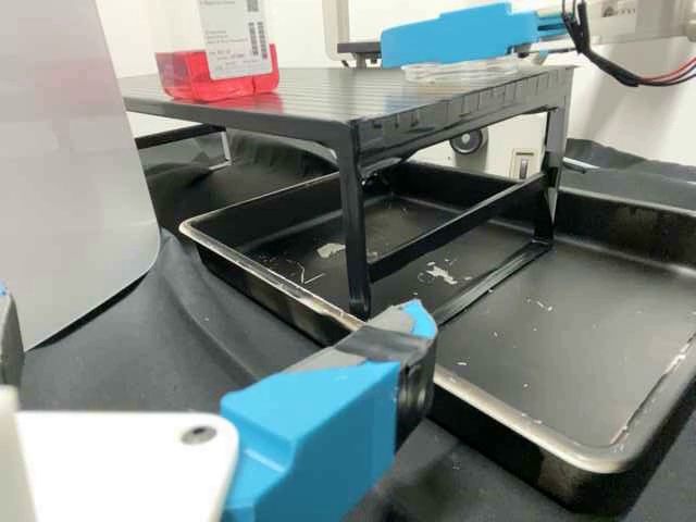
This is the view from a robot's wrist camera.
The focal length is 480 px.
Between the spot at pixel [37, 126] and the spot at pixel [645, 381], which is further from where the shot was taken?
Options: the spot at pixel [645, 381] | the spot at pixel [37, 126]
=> the spot at pixel [37, 126]
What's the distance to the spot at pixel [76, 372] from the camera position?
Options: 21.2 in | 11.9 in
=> 11.9 in
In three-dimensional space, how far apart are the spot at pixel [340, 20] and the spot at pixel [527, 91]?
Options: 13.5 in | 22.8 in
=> 13.5 in
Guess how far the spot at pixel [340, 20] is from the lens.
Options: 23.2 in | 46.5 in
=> 23.2 in
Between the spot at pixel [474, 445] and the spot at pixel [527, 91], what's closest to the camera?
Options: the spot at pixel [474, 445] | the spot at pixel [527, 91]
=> the spot at pixel [474, 445]
